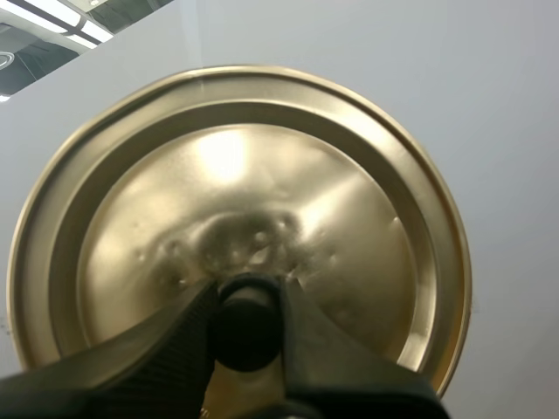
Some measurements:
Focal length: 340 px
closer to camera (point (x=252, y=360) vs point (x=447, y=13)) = point (x=252, y=360)
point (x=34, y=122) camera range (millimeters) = 287
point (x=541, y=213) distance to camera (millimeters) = 296
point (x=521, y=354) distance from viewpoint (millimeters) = 291
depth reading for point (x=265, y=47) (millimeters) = 298
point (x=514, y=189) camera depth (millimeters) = 298
